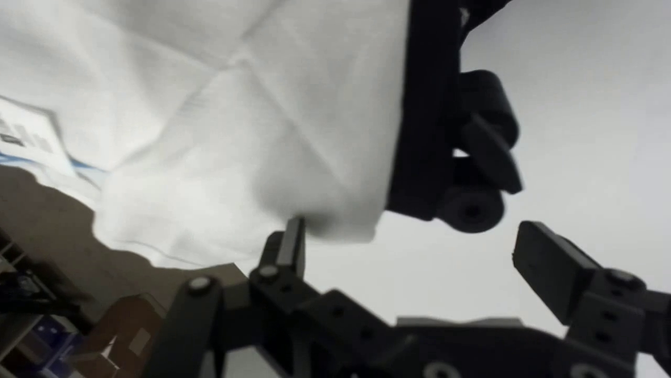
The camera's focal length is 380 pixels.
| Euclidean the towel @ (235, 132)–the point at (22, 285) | 2.746 metres |
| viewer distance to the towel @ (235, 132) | 0.130 metres |
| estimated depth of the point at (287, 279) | 0.112 metres |
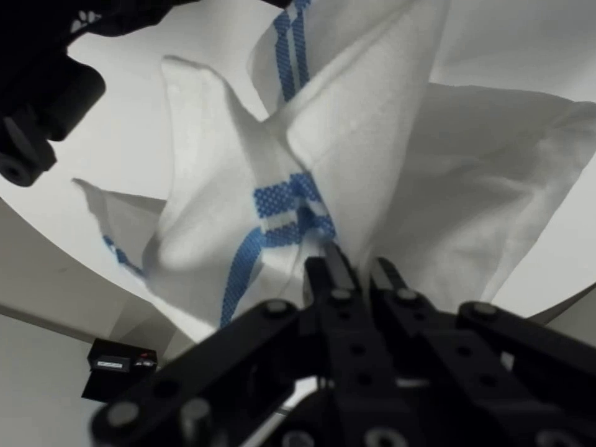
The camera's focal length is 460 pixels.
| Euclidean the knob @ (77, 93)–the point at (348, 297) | 0.237 metres |
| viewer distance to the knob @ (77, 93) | 0.277 metres |
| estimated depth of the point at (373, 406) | 0.080 metres |
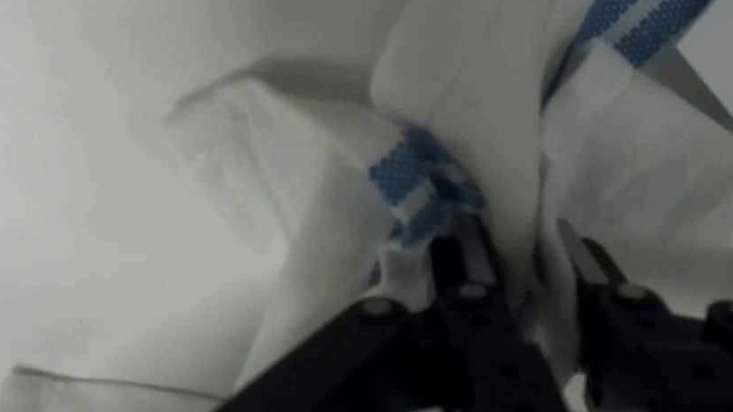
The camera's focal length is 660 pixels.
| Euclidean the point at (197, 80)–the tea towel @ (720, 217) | 0.149 metres |
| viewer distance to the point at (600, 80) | 0.171 metres |
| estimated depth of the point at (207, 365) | 0.217 metres |
